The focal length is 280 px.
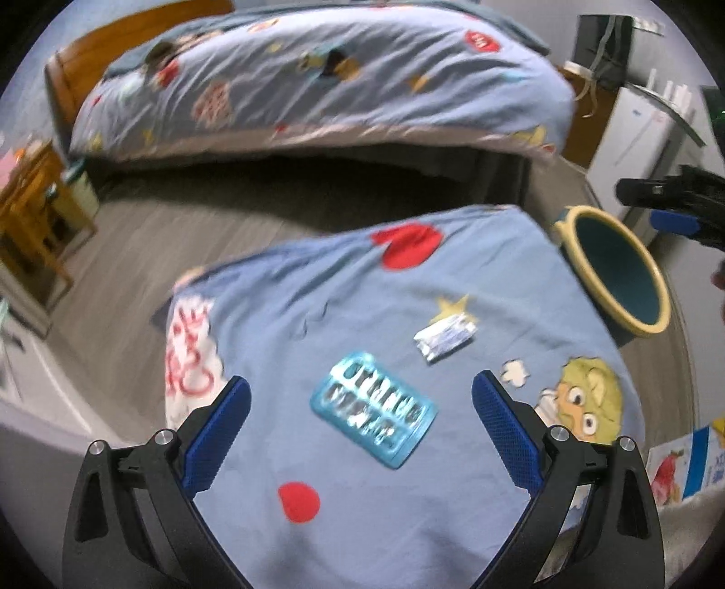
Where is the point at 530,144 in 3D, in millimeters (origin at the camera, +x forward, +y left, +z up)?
(329, -262, 243)

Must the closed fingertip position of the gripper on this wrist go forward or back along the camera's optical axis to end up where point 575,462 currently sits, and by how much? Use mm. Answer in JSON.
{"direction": "back", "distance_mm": 82}

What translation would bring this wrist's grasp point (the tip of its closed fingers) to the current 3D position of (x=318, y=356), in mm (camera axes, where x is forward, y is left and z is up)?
(126, 42, -19)

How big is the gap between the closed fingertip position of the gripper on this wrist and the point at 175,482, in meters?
0.10

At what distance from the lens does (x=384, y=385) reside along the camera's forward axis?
0.784 ft

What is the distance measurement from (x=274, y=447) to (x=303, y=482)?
39mm

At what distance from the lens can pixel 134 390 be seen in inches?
17.17

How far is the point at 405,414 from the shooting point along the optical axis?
0.735 ft

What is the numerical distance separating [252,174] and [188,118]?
30.7 cm

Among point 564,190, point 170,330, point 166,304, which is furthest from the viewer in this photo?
point 564,190

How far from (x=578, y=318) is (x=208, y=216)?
0.90 m

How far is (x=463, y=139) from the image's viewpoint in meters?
0.40

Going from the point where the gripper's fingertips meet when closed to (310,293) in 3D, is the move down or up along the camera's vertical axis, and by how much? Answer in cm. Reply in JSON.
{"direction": "up", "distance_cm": 4.1}

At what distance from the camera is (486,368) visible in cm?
25.1

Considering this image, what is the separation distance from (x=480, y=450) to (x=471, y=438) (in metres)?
0.01

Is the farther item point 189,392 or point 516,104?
point 516,104

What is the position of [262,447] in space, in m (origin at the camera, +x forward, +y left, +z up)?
(0.204, 0.086, -0.127)

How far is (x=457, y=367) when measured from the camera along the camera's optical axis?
253 millimetres

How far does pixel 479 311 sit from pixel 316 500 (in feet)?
0.80

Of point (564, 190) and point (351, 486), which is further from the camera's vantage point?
point (564, 190)

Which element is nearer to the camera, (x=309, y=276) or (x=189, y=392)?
(x=189, y=392)

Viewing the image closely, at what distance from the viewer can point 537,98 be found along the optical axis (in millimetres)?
296

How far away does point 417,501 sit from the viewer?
18.4 centimetres

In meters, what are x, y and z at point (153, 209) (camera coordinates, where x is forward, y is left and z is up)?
(0.761, 0.756, 0.326)

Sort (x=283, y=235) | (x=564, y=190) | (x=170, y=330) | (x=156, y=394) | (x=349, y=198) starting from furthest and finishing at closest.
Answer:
(x=564, y=190) → (x=349, y=198) → (x=283, y=235) → (x=156, y=394) → (x=170, y=330)

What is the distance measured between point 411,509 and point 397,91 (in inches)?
24.42

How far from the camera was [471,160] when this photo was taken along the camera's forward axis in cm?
50.0
